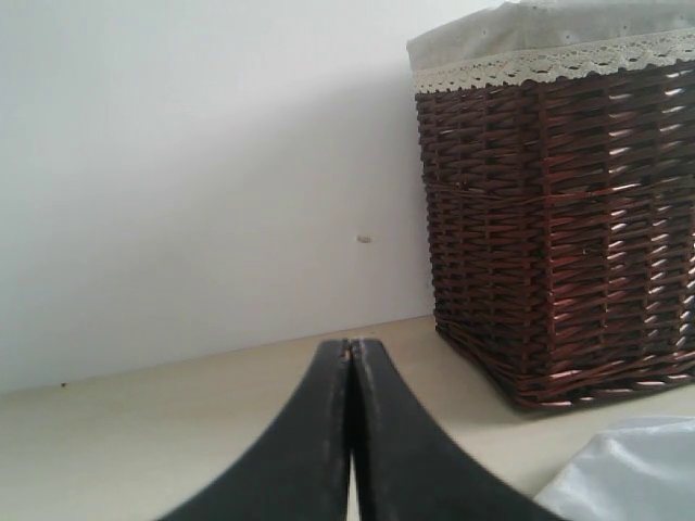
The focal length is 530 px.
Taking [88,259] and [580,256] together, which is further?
[88,259]

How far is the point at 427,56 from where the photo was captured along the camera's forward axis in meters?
0.56

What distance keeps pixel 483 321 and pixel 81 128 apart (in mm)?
491

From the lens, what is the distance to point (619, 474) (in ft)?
1.38

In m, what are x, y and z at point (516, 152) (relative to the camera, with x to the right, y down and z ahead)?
(0.143, -0.070, 0.449)

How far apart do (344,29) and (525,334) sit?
40.0 centimetres

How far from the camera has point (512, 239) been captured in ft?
1.56

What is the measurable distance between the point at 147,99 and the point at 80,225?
0.17 m

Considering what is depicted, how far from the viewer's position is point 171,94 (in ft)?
2.03

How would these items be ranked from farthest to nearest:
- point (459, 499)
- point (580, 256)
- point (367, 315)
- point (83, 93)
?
point (367, 315) → point (83, 93) → point (580, 256) → point (459, 499)

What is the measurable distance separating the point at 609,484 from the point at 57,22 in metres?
0.68

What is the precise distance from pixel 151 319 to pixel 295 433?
64.9cm

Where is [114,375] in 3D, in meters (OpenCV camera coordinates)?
(-0.292, 0.175, 0.681)

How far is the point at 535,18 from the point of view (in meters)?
0.41

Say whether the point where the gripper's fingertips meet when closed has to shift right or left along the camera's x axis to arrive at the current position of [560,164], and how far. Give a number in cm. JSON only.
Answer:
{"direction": "right", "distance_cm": 17.2}

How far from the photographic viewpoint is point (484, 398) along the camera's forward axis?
0.54 meters

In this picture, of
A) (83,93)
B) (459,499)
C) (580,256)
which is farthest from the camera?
(83,93)

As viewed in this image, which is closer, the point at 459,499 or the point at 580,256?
the point at 459,499

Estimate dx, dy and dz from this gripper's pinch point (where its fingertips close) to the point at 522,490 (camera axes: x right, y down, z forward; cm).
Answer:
(13.5, 16.4, 29.6)

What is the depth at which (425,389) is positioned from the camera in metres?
0.57

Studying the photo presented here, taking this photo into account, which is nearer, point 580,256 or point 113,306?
point 580,256

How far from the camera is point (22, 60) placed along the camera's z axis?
1.916ft

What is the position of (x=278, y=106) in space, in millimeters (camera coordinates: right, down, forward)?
(-80, -155, 642)

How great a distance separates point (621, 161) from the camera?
440 millimetres

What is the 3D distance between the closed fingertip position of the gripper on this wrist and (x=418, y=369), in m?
0.51

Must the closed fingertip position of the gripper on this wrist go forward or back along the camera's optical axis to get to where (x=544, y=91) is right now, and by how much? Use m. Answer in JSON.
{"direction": "forward", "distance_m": 0.302}

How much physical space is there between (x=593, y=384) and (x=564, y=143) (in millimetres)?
227
